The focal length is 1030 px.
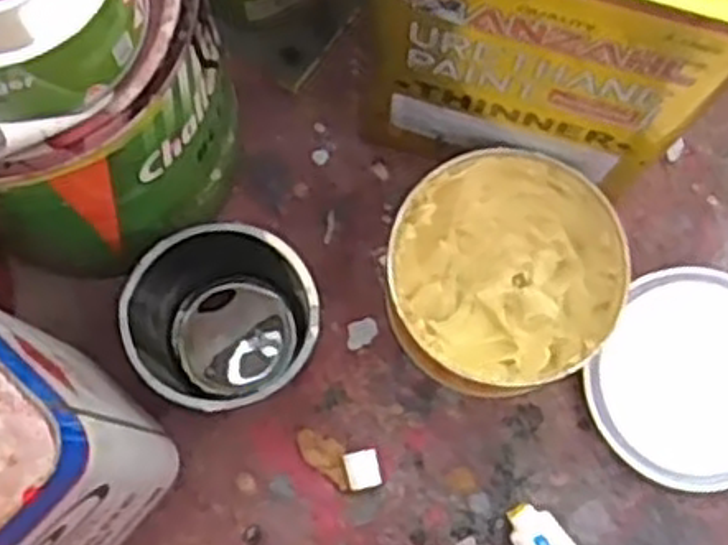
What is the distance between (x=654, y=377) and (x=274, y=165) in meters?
0.25

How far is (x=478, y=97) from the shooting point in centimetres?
49.4

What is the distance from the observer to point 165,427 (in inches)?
22.60

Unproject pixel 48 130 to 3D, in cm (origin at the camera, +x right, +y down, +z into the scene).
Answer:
(-12.1, -5.5, 39.8)

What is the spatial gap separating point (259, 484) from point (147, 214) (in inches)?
6.43

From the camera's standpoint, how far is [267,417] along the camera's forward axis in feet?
1.90

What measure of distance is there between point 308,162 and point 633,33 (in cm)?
26.3

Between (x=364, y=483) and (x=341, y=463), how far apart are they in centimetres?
1.7

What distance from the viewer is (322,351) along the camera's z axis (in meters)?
0.59

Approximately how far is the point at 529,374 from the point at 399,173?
14.7 centimetres

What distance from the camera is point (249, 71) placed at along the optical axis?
2.072ft

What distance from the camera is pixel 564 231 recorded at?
1.835 ft

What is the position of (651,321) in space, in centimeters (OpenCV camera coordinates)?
(16.7, 2.9, 59.1)

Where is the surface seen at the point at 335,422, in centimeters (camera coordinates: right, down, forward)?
(-1.6, 8.4, 57.9)

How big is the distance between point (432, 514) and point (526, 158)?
0.20 meters

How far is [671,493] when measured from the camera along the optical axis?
57.2 cm

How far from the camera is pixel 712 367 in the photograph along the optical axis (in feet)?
1.92

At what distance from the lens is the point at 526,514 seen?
0.55 m
